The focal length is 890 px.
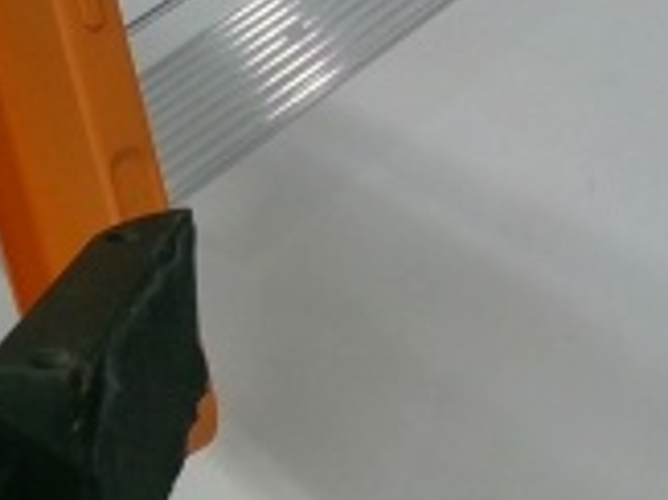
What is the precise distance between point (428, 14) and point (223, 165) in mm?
113

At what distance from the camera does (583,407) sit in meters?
0.240

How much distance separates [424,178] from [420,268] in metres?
0.042

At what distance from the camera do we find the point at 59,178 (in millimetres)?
198

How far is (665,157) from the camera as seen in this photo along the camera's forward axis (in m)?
0.290

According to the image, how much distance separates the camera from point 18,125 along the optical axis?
208mm

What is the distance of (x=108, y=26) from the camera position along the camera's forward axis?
0.152 m

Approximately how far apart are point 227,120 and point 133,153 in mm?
219

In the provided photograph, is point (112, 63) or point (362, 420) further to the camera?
point (362, 420)

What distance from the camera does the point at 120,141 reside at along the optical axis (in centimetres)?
15.6

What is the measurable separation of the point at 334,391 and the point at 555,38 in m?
0.174

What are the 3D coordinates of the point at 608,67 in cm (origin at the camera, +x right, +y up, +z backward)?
(10.3, 6.9, -32.8)

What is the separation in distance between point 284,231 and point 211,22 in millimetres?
157

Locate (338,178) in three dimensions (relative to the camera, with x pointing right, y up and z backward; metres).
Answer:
(0.002, 0.027, -0.330)

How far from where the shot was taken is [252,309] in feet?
0.981

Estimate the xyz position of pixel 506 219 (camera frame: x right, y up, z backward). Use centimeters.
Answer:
(5.7, 1.0, -29.3)

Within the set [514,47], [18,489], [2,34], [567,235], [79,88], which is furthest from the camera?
[514,47]

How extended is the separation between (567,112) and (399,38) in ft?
0.302

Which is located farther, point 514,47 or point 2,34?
point 514,47

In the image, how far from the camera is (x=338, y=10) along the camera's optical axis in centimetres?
40.5

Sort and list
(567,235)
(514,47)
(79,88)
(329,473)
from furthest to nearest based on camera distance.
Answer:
(514,47) > (567,235) > (329,473) > (79,88)

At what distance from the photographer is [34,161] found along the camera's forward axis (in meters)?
0.205

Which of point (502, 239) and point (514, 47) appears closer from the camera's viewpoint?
point (502, 239)
